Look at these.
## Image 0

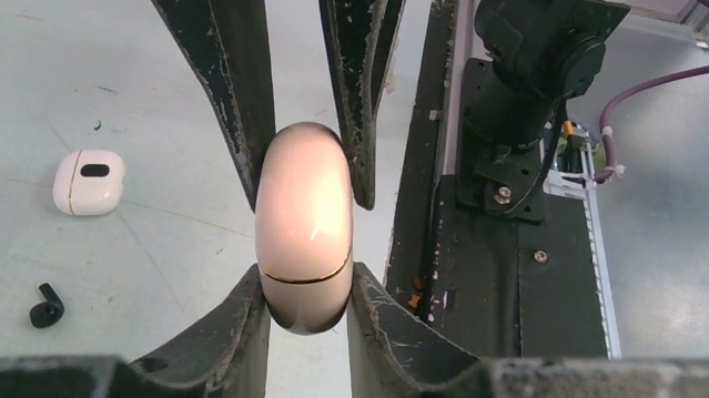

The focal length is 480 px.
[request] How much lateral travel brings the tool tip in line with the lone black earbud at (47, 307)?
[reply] left by 6.3 in
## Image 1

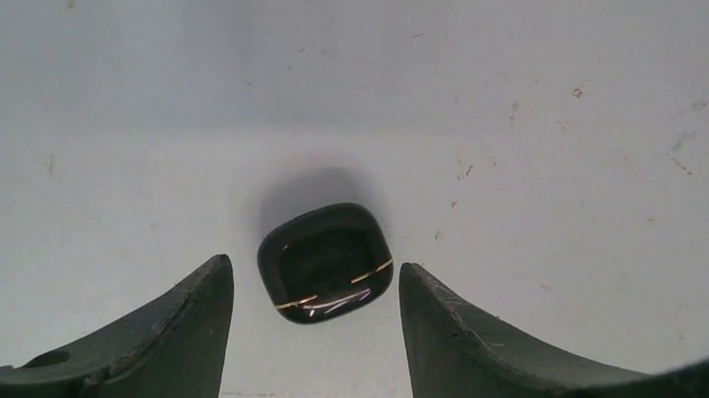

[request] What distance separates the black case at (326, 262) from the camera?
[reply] 7.5 in
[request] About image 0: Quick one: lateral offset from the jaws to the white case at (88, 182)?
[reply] left by 6.1 in
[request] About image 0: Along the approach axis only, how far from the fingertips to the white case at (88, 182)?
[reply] 5.6 in
